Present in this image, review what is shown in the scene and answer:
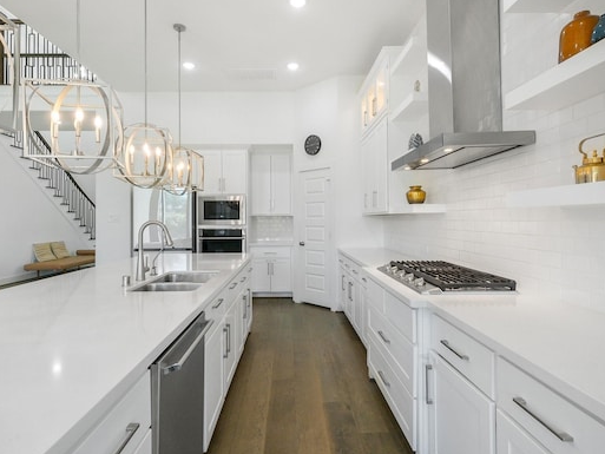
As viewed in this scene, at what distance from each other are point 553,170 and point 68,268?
8810 mm

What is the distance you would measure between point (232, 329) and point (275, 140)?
11.9ft

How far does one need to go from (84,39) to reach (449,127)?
4.18m

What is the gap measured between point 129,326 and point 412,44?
2773mm

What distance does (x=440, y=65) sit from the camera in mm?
2235

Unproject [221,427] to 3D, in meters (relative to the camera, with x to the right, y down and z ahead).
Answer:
(-0.52, 1.28, 2.23)

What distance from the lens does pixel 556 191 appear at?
133cm

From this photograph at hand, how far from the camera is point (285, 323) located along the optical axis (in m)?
4.42

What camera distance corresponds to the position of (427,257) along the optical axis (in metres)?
3.28

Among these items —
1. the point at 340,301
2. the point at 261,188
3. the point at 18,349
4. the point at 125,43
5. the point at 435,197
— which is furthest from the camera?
the point at 261,188

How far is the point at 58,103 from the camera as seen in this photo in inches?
70.4

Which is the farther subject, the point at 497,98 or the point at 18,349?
the point at 497,98

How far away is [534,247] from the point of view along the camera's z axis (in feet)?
6.01

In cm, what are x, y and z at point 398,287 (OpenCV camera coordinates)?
(55, 35, 203)

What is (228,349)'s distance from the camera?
242cm

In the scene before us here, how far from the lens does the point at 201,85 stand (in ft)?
17.3

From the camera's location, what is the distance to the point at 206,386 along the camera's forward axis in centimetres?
184

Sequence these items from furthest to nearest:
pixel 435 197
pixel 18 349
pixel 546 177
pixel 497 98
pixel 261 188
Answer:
pixel 261 188
pixel 435 197
pixel 497 98
pixel 546 177
pixel 18 349

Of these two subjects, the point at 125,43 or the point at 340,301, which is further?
the point at 340,301

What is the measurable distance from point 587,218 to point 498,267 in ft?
2.30

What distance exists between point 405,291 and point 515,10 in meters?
1.42

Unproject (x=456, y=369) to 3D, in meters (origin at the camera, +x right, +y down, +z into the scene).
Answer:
(0.65, 0.60, 1.49)

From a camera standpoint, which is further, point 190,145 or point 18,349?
point 190,145
